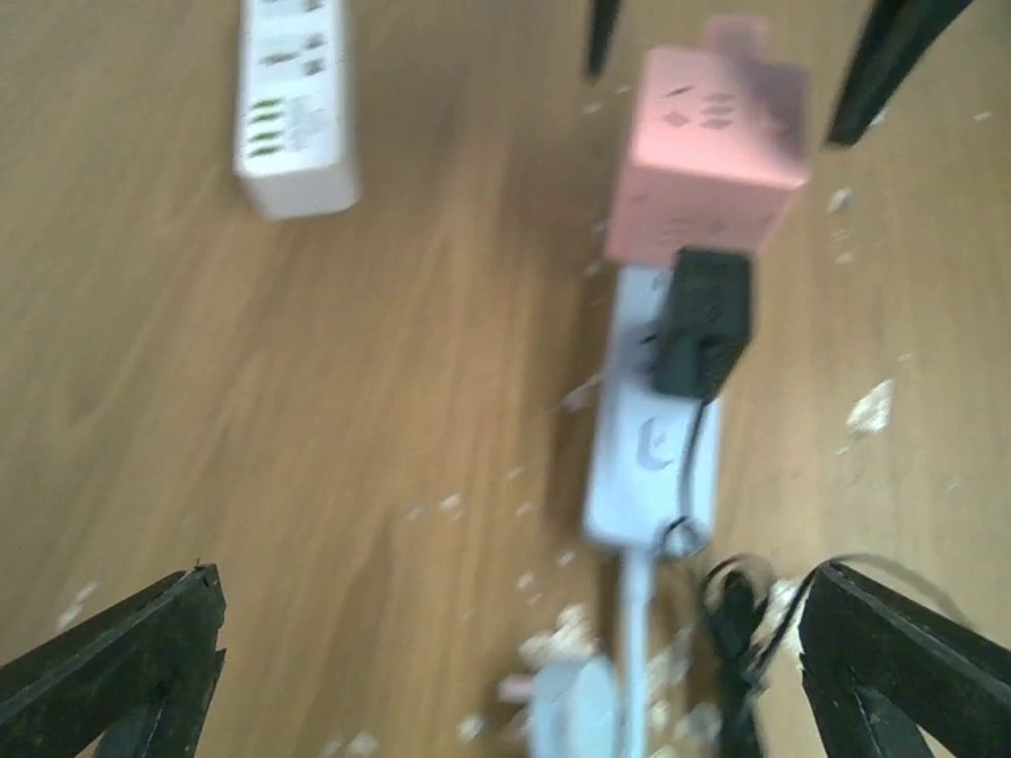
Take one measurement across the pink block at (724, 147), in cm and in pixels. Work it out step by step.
True size ≈ 6.0 cm
Edges: (632, 128), (807, 165)
Size in pixels = √((807 - 632)² + (165 - 128)²) = 179 px
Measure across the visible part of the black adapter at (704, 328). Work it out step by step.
True size ≈ 5.3 cm
Edges: (690, 397), (720, 250)
Size in pixels = √((720 - 690)² + (397 - 250)²) = 150 px
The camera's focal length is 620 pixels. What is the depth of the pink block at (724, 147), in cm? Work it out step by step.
Depth = focal length · true size / size in pixels = 620 · 6.0 / 179 = 20.8 cm
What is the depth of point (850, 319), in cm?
28.0
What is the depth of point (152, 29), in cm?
37.2
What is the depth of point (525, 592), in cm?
23.5
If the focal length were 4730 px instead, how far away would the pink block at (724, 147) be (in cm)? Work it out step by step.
Depth = focal length · true size / size in pixels = 4730 · 6.0 / 179 = 158.5 cm
